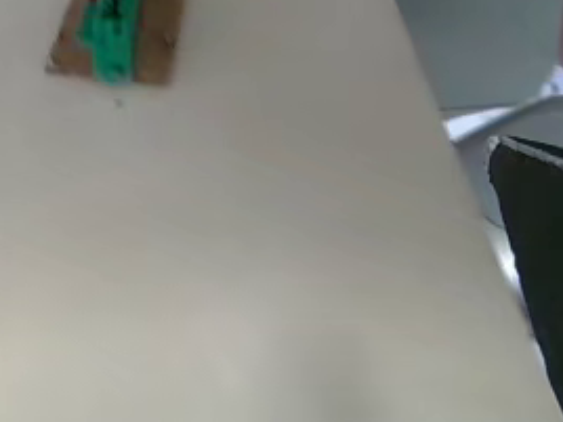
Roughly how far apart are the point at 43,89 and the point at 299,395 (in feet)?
0.282

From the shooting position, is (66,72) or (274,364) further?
(66,72)

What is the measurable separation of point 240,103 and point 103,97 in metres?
0.030

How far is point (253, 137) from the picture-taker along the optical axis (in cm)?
17.5

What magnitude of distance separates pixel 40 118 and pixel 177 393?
68mm

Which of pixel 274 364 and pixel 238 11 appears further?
pixel 238 11

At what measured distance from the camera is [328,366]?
0.142 meters

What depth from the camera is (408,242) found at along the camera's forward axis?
16.3cm

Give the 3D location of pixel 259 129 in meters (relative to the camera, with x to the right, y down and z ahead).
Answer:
(-0.005, -0.017, 0.178)

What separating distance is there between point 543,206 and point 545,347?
0.64 inches

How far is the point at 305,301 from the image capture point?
0.493ft

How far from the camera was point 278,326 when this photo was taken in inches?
5.73

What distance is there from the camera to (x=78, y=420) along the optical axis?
12.8 centimetres

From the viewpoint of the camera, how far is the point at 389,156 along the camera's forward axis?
0.584ft

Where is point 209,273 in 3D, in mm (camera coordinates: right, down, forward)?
(-13, 11, 150)

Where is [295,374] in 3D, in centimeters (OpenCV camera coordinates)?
(0.2, 2.6, 14.0)

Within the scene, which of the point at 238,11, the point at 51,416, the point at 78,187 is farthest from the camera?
the point at 238,11

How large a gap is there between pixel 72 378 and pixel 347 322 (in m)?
0.048

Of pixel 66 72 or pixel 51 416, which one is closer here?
pixel 51 416

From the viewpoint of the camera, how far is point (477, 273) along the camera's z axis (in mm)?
160

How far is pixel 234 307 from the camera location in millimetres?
147

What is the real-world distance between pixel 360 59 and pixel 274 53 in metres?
0.020

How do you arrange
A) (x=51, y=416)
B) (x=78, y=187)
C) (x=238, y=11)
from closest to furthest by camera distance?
(x=51, y=416)
(x=78, y=187)
(x=238, y=11)
